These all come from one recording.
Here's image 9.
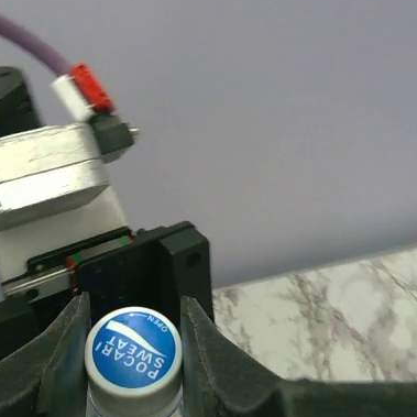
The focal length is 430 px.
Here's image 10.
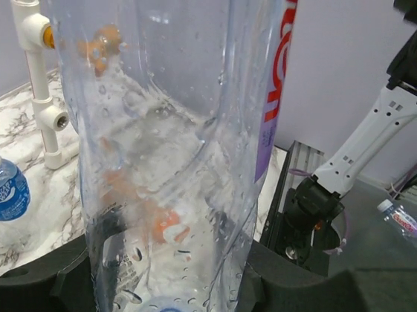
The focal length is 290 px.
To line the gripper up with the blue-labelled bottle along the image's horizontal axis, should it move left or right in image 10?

left

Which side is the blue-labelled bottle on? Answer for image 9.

left

